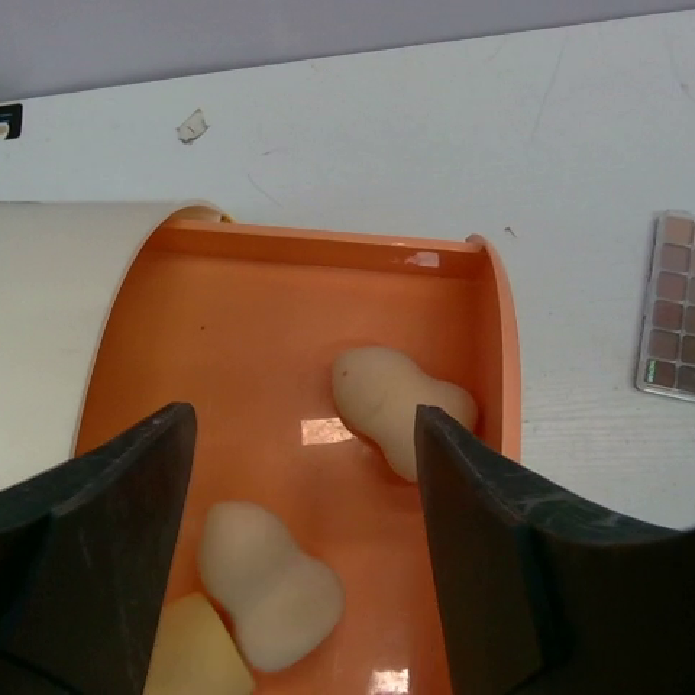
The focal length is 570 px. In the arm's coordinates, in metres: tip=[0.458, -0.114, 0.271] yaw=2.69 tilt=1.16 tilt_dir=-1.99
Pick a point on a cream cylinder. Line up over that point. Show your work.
Cream cylinder: at (2, 319)
Spot straight below the gripper: (327, 448)
Error right in the picture ≈ -0.092 m
Error up in the picture ≈ 0.031 m
Picture right, in the arm's axes = (cos(yaw), sin(yaw)) = (cos(2.69), sin(2.69)) = (-0.900, 0.436)
Picture up, in the arm's axes = (-sin(yaw), cos(yaw)) = (-0.436, -0.900)
Move = error right · picture right + error up · picture up = -0.092 · (-0.900, 0.436) + 0.031 · (-0.436, -0.900) = (0.069, -0.068) m
New position = tip + move = (0.458, -0.114) + (0.069, -0.068) = (0.527, -0.182) m
Length of the move = √(0.069² + (-0.068)²) = 0.097 m
Already lined up (within 0.02 m)? 0.097 ≥ 0.02, so no
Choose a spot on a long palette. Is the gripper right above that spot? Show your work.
Long palette: at (692, 307)
Spot straight below the gripper: (327, 448)
Error right in the picture ≈ 0.234 m
Error up in the picture ≈ 0.110 m
Picture right, in the arm's axes = (cos(yaw), sin(yaw)) = (cos(2.69), sin(2.69)) = (-0.900, 0.436)
Picture up, in the arm's axes = (-sin(yaw), cos(yaw)) = (-0.436, -0.900)
Move = error right · picture right + error up · picture up = 0.234 · (-0.900, 0.436) + 0.110 · (-0.436, -0.900) = (-0.259, 0.003) m
New position = tip + move = (0.458, -0.114) + (-0.259, 0.003) = (0.199, -0.111) m
Length of the move = √((-0.259)² + 0.003²) = 0.259 m
Lined up (within 0.02 m)? 0.259 ≥ 0.02, so no
